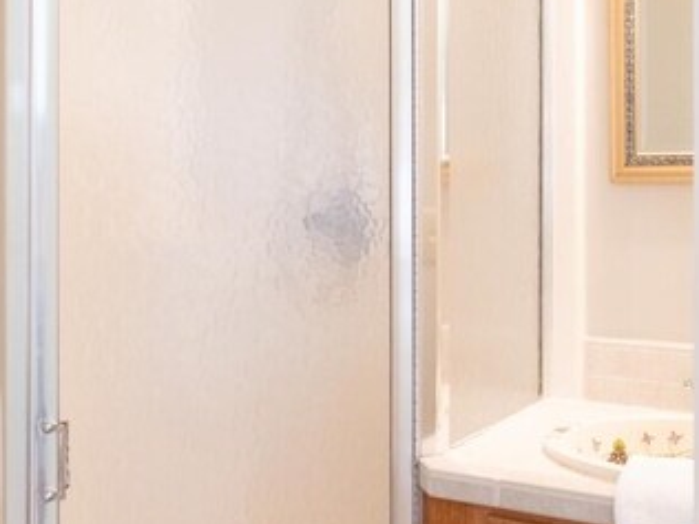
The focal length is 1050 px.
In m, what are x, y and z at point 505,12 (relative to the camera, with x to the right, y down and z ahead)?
(0.29, -0.47, 1.98)

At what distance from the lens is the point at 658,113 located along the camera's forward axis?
2.04m

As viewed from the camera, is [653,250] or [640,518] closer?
[640,518]

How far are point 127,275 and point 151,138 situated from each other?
214mm

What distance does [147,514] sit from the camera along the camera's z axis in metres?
1.62

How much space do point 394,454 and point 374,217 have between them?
380 millimetres

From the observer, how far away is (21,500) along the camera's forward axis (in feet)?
5.03

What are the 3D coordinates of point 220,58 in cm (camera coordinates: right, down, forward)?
(-20, -32, 162)

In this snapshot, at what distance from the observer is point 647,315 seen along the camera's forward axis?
6.77 ft

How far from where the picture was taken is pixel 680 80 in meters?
2.00

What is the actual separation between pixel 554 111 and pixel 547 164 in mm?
108

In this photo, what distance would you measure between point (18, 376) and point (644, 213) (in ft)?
4.03

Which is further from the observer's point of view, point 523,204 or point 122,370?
point 523,204

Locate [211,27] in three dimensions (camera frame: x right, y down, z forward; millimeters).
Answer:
(-214, -362, 1620)

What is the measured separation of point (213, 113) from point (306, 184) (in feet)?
0.60

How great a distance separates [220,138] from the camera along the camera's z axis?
64.0 inches

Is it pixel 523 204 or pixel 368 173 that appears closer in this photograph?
pixel 368 173

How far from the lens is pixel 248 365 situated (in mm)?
1646

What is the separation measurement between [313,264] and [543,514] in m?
0.52

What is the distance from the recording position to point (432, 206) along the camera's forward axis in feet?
5.50

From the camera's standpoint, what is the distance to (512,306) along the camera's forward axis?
2.00 m
